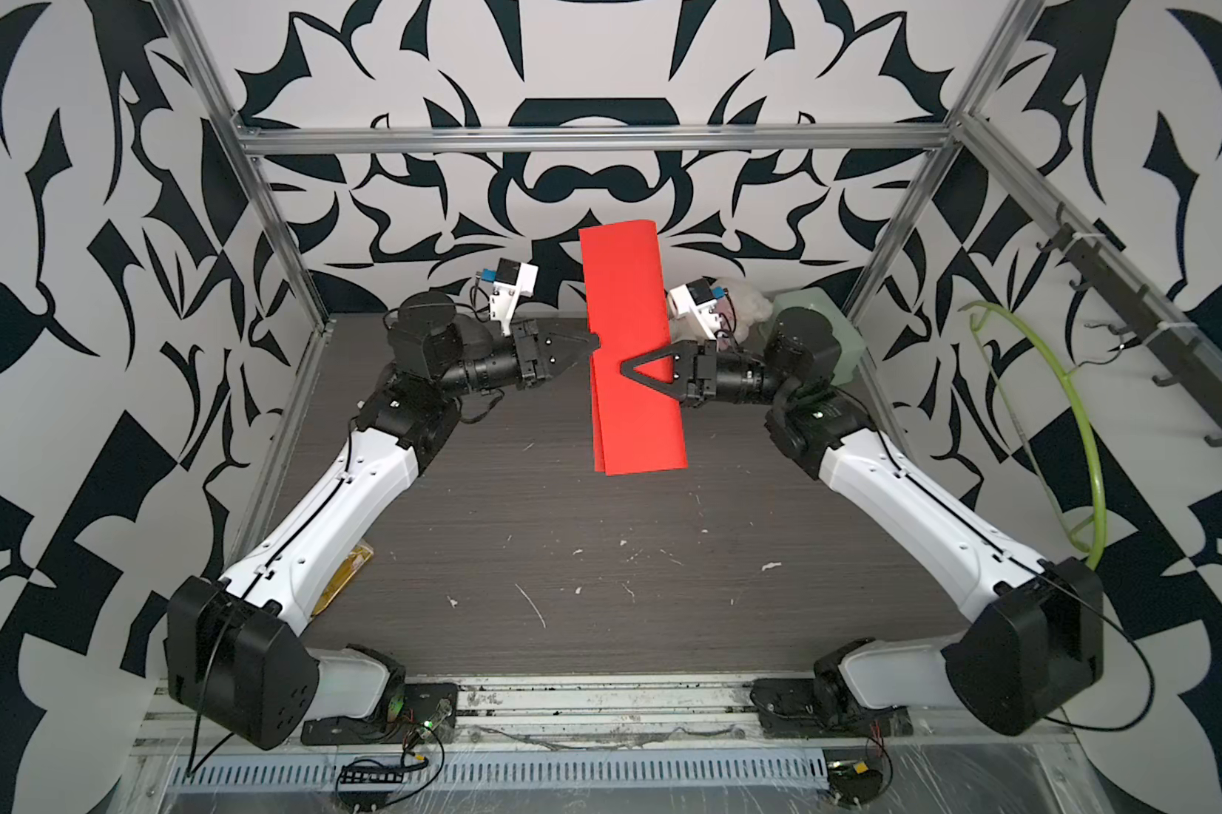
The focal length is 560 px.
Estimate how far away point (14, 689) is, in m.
0.575
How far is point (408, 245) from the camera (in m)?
1.124
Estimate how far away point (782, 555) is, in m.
0.892
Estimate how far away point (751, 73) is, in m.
0.876
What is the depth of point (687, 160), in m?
0.994
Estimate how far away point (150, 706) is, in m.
0.759
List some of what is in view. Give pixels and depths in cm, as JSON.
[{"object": "aluminium frame crossbar", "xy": [934, 137], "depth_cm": 94.8}, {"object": "white slotted cable duct", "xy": [731, 769], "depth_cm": 71.8}, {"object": "small black connector box", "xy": [848, 780], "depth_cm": 72.7}]
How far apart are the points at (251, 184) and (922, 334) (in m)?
1.240
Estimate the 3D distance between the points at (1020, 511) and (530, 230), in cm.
88.1
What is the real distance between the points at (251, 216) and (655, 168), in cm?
73.1
